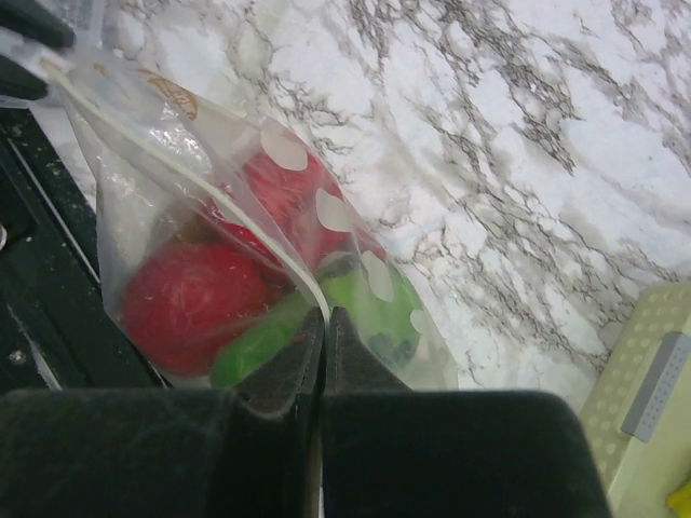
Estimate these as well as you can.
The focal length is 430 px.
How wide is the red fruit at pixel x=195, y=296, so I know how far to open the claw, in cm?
6.7 centimetres

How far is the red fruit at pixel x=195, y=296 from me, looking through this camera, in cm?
20.0 centimetres

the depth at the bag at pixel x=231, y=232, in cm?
20.3 centimetres

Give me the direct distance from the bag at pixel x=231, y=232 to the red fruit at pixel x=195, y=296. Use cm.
3.4 centimetres

